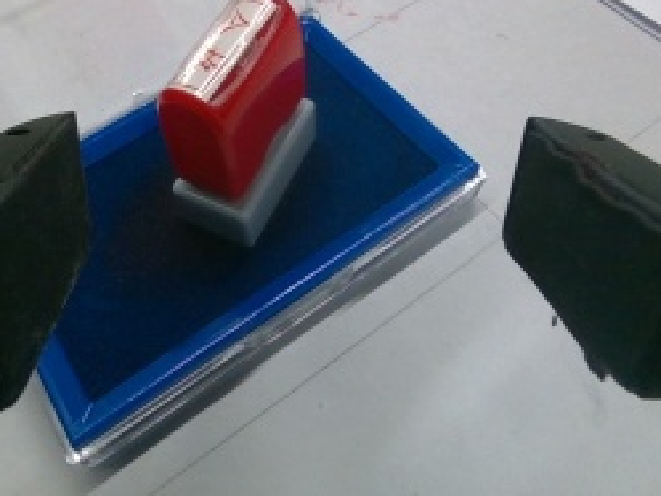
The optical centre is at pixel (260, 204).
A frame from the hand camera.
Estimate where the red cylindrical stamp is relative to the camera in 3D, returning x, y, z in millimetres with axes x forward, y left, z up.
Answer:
[127, 7, 24]
